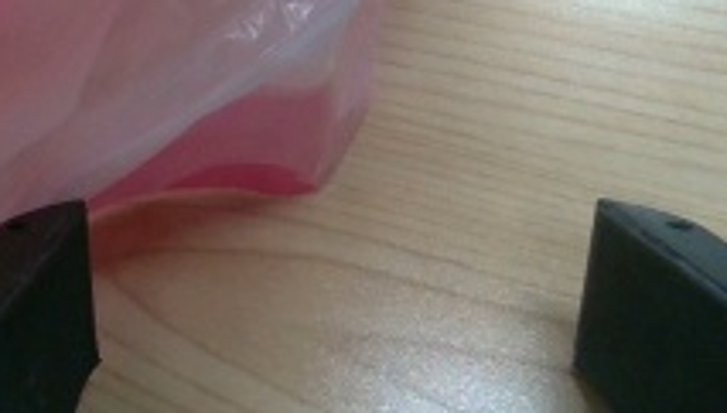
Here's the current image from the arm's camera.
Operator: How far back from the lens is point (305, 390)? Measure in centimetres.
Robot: 10.4 centimetres
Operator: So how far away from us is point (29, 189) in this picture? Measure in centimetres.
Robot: 8.6 centimetres
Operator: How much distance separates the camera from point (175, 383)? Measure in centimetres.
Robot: 10.3 centimetres
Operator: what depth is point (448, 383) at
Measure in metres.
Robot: 0.105 metres
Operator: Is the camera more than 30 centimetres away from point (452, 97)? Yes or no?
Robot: No
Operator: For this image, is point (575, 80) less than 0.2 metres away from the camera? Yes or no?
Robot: Yes
